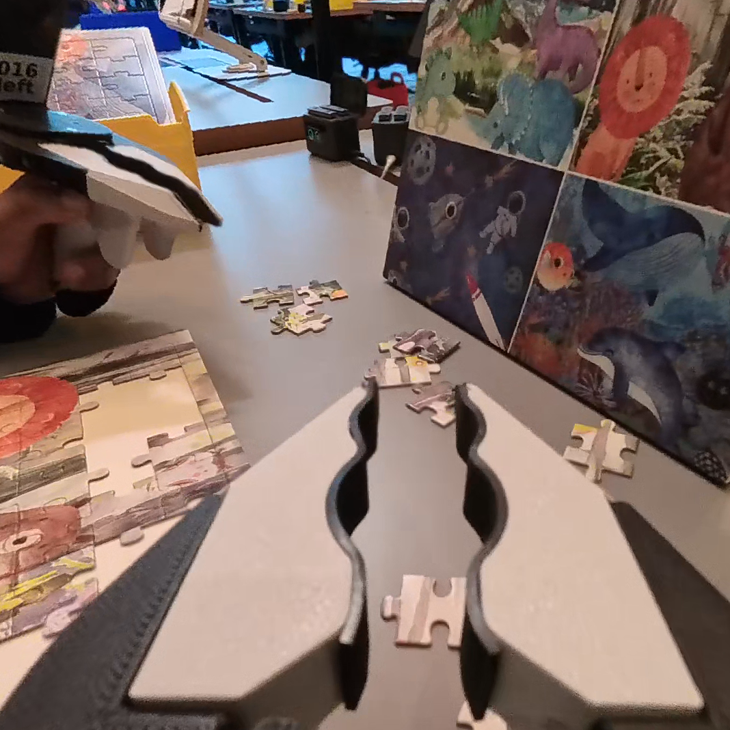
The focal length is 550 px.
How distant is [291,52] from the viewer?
4.365 metres

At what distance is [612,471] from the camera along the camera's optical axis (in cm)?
25.9

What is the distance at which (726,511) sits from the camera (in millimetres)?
231

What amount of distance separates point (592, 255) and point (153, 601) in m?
0.287

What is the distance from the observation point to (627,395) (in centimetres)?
28.3

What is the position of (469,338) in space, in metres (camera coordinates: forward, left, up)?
(0.381, -0.074, 0.015)

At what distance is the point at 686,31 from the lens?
25.5 cm

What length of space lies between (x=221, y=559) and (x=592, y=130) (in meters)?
0.299

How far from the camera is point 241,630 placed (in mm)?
69

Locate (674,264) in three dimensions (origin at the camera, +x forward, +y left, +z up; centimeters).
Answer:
(26.1, -15.1, 4.6)

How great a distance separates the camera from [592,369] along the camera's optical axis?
0.989 ft

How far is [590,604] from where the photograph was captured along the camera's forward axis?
0.224 feet

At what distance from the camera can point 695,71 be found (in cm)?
25.1

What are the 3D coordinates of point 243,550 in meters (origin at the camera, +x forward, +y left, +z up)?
(0.082, 0.018, -0.029)
